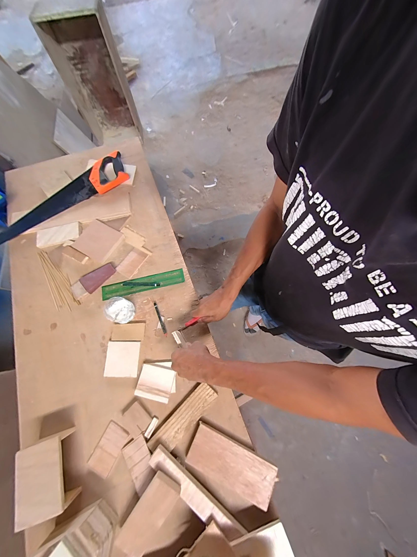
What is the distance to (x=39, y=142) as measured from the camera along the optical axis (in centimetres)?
113.0

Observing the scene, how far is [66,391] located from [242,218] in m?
1.443

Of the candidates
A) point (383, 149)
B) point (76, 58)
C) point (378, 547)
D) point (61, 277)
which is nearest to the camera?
point (383, 149)

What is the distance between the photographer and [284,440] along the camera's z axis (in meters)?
1.068

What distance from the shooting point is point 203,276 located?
1.439 m

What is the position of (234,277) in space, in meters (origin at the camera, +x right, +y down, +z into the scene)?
(0.062, -0.003, 0.461)

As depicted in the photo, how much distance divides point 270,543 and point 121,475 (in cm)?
33.9

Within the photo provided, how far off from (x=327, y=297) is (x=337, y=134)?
196 millimetres

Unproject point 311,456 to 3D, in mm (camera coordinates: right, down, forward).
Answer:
(552, 952, 1022)

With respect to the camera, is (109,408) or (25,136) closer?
(109,408)

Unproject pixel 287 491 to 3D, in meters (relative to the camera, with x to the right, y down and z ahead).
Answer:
(0.395, 1.057, 0.950)

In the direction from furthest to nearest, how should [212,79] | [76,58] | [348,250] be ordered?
[212,79], [76,58], [348,250]

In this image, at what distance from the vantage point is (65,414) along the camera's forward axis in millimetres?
482

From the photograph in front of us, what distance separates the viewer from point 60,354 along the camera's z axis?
53.3 centimetres

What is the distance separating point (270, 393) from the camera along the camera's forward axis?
0.300 m

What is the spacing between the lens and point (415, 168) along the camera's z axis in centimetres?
14.0

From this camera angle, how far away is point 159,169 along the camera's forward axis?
66.62 inches

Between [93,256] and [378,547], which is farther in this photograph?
[378,547]

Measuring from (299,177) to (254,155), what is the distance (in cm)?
175.3

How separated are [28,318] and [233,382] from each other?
61.1 centimetres

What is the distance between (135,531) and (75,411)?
27.6 cm

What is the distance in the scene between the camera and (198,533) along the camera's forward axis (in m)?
0.391

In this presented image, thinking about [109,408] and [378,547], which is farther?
[378,547]
